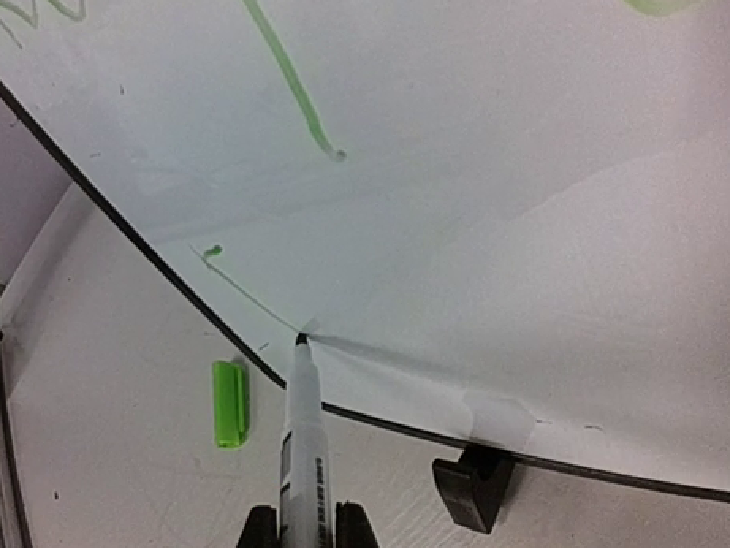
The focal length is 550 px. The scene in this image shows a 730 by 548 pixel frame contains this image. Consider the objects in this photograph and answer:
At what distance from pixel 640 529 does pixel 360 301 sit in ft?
0.358

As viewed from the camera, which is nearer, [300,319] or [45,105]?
[45,105]

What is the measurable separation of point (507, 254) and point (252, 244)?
5.8 cm

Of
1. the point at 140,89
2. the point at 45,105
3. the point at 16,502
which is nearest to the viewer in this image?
the point at 140,89

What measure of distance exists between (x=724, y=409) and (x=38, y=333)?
483mm

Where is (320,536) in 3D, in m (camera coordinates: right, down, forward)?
(-0.007, 0.047, 0.089)

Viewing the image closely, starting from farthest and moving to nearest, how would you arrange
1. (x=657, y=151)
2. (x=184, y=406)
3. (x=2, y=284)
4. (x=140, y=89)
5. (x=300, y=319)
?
(x=2, y=284) → (x=184, y=406) → (x=300, y=319) → (x=140, y=89) → (x=657, y=151)

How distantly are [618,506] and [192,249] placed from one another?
0.142m

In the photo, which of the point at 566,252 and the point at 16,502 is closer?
the point at 566,252

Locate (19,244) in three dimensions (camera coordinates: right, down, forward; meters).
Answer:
(-0.393, -0.031, 0.537)

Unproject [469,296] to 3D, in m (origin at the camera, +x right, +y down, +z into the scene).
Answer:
(0.018, 0.004, 0.092)

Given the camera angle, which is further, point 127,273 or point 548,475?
point 127,273

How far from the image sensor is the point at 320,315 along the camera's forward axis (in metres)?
0.129

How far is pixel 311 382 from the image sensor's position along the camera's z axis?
0.423ft

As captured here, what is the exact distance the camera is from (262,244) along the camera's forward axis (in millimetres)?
113

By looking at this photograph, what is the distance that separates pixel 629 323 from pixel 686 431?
39 mm

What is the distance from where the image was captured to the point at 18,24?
0.085 metres

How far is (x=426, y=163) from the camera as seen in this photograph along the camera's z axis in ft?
0.231

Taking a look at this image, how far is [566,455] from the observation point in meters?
0.133

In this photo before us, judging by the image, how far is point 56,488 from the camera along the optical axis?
30.4 cm

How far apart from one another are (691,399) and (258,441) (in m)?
0.184

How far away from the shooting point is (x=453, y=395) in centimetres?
13.1

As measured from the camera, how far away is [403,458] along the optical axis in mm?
188
